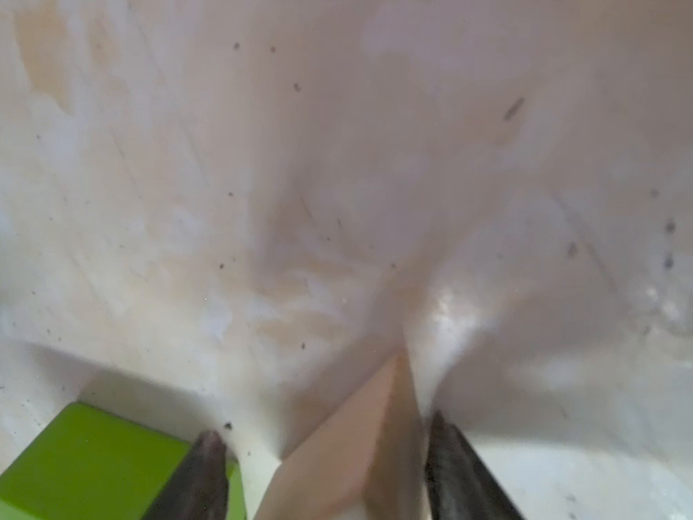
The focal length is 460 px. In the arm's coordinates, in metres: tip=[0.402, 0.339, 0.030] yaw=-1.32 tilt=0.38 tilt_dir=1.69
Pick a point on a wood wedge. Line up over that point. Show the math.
Wood wedge: at (346, 496)
Going straight down, the gripper lands at: (331, 456)
Error right in the image ≈ 0.008 m
Error up in the image ≈ 0.010 m (measured in the arm's xy plane; from this camera angle, the point appears below the landing spot)
Image right, in the arm's axes = (cos(yaw), sin(yaw)) = (cos(-1.32), sin(-1.32)) = (0.248, -0.969)
Image up, in the arm's axes = (-sin(yaw), cos(yaw)) = (0.969, 0.248)
Move = error right * image right + error up * image up = 0.008 * (0.248, -0.969) + 0.010 * (0.969, 0.248) = (0.012, -0.005) m
New position = tip + move = (0.402, 0.339) + (0.012, -0.005) = (0.414, 0.334) m
Length of the move = sqrt(0.012^2 + (-0.005)^2) = 0.013 m
Lined up to begin with (within 0.02 m)? 0.013 < 0.02, so yes
